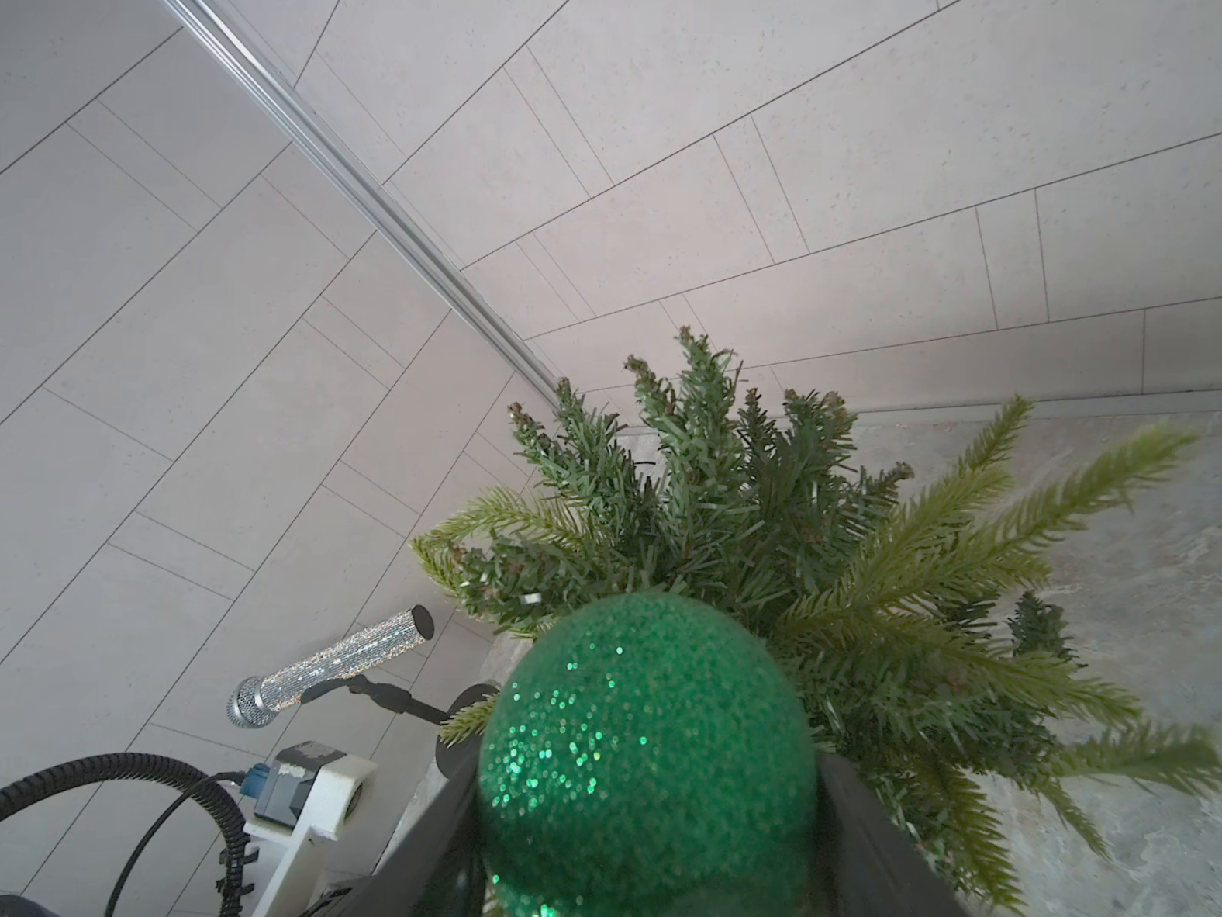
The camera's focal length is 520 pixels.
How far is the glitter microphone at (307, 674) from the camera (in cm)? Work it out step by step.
Physical span ≈ 24.3 cm
Opposite edges: (229, 716), (427, 611)
Span in the image = √((427 - 229)² + (716 - 611)²) = 224 px
Distance = focal length · physical span / span in the image = 520 · 24.3 / 224 = 56.4 cm
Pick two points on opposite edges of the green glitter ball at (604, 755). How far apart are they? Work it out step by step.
Physical span ≈ 5.1 cm
Opposite edges: (481, 755), (814, 755)
Span in the image = 814 - 481 = 333 px
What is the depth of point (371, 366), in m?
0.72
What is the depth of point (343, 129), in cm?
62.1
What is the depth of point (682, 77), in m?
0.41
